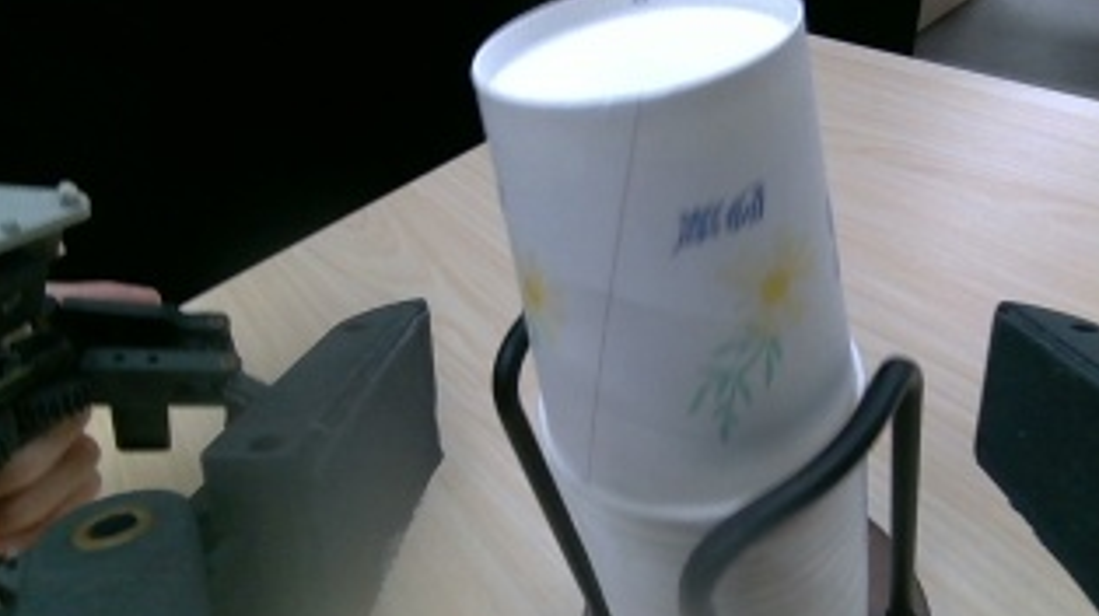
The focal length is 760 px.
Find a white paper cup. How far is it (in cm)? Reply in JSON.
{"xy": [642, 82], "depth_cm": 10.5}
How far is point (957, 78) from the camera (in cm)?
48.4
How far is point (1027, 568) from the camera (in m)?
0.24
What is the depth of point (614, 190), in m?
0.11
